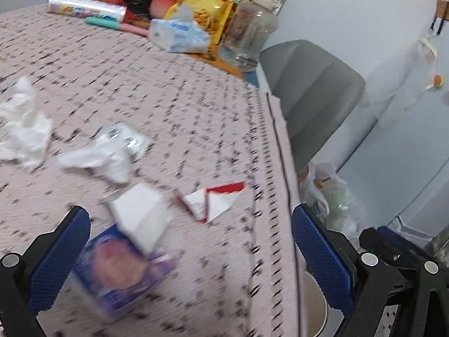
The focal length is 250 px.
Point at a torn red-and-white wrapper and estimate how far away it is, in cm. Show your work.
Pixel: (210, 202)
Edge pixels: (210, 187), (220, 215)
Apparent size = sqrt((220 - 210)**2 + (215 - 187)**2) = 30 px
Actual size ~ 3.0 cm
Depth = focal length * actual size / apparent size = 250 * 3.0 / 30 = 25.0 cm
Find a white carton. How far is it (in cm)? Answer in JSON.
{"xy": [142, 217], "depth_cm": 16.3}
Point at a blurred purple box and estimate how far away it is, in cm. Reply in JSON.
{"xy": [120, 272], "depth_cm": 14.3}
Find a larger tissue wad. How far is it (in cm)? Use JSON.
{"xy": [23, 128], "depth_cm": 18.7}
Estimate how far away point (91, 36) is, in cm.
46.7
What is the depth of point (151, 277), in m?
0.150
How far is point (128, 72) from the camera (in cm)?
40.4
